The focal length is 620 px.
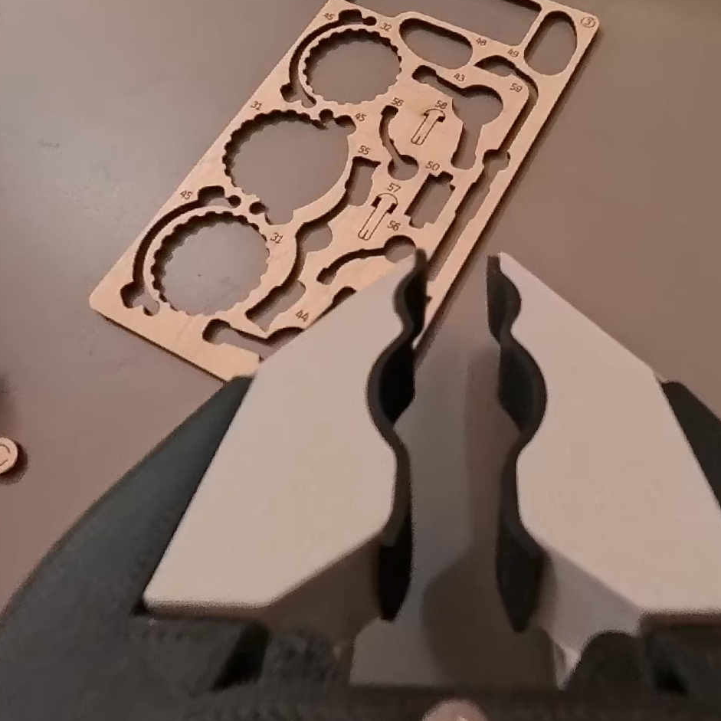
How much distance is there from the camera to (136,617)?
7.0cm

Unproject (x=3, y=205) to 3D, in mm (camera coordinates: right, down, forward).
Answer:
(-107, -50, 211)

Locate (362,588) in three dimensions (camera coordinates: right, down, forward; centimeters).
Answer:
(0.1, 2.5, 7.3)

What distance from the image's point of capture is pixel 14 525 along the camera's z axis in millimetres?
176

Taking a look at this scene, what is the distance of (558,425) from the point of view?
8.3cm

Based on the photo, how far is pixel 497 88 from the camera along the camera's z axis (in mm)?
191

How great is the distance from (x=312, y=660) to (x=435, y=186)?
0.15 m

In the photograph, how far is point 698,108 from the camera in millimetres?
179

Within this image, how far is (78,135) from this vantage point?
8.51 inches

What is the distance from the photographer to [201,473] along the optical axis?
84 millimetres

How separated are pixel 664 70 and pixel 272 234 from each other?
0.457ft

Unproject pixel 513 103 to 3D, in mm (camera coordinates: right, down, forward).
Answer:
(51, -83, 188)

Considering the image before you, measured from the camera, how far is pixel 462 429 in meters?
0.16

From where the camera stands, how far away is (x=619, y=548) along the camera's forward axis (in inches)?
2.64
